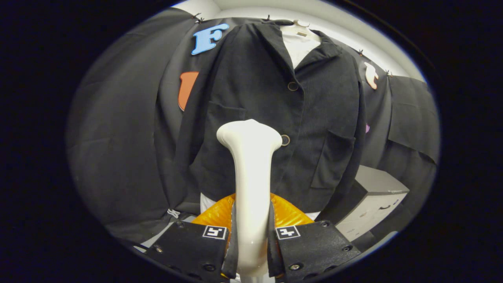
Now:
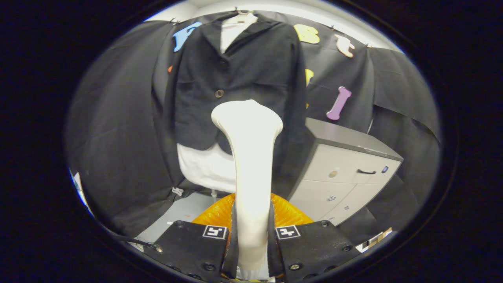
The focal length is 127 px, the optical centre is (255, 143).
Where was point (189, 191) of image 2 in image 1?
[186, 214]
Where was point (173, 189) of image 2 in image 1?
[169, 211]
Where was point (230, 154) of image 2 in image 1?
hidden
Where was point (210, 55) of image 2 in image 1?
[272, 70]
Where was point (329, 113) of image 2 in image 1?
hidden
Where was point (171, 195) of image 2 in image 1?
[166, 216]
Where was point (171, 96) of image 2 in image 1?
[195, 121]
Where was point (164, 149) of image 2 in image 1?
[162, 171]
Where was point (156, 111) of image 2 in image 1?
[158, 125]
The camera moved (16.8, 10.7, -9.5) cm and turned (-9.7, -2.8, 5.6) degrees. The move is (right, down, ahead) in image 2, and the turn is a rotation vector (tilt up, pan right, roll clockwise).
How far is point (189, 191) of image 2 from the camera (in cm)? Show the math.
Match in image 1: (186, 214)
Lens distortion: too large to triangulate
Depth by eye ≈ 125.5 cm
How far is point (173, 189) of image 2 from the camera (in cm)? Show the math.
Match in image 1: (169, 211)
Lens distortion: too large to triangulate
Depth by eye ≈ 113.2 cm
